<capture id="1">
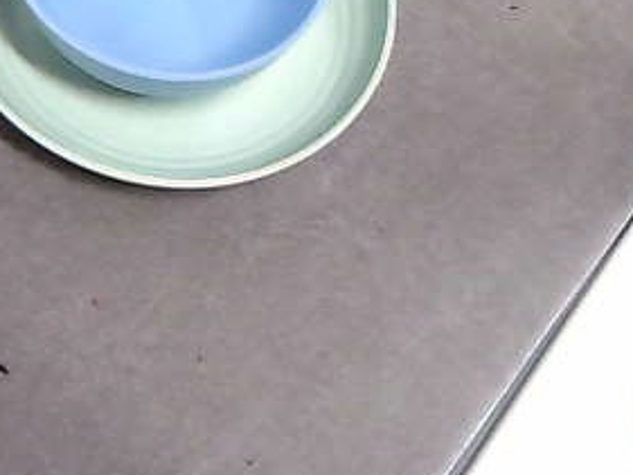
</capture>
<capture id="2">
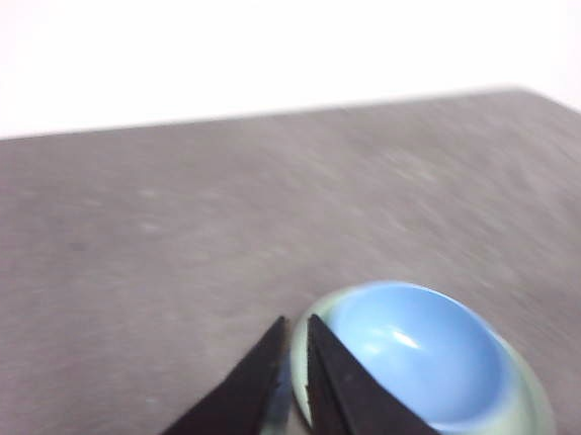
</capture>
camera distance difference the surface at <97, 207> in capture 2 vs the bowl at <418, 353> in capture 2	14.5 centimeters
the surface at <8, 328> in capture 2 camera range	39.8 centimeters
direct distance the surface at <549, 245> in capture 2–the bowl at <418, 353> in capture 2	30.0 centimeters
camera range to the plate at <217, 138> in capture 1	44.6 centimeters
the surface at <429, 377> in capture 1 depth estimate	42.4 centimeters
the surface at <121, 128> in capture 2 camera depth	72.2 centimeters
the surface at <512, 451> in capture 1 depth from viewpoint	41.9 centimeters
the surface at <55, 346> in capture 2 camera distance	38.8 centimeters
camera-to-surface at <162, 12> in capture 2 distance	65.2 centimeters
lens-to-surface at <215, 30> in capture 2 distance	70.0 centimeters
